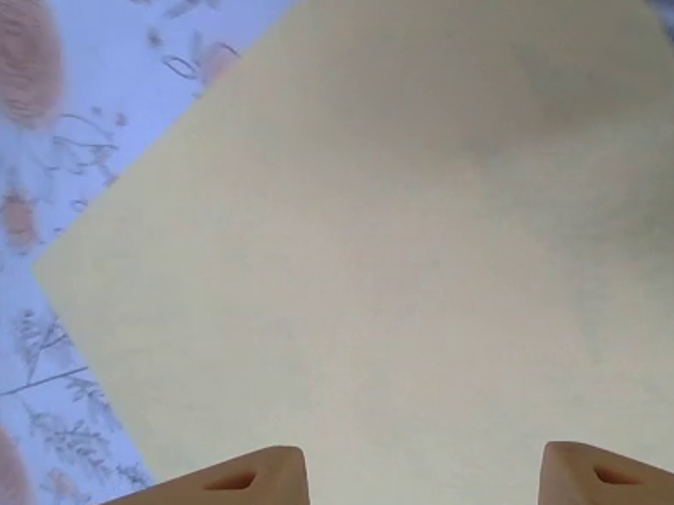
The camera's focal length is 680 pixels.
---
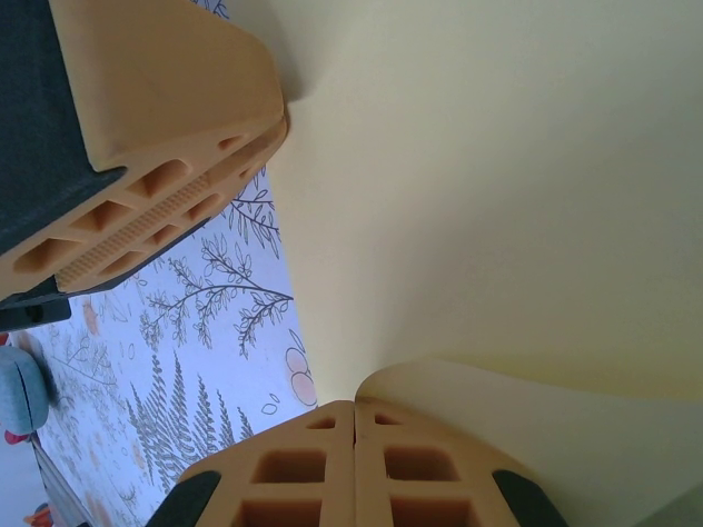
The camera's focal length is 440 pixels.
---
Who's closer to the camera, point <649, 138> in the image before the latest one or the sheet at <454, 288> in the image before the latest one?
point <649, 138> in the image before the latest one
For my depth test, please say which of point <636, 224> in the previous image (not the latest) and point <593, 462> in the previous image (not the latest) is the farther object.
point <636, 224> in the previous image (not the latest)
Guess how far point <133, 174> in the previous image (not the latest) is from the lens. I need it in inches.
7.4
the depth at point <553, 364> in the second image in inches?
2.7
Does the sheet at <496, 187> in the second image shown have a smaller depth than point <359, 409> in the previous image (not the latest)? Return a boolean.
True
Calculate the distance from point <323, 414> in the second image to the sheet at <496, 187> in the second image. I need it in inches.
2.0
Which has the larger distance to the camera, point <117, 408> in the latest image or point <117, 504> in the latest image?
point <117, 504> in the latest image
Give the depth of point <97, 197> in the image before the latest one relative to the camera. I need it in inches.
7.8
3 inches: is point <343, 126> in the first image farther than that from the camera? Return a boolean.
True
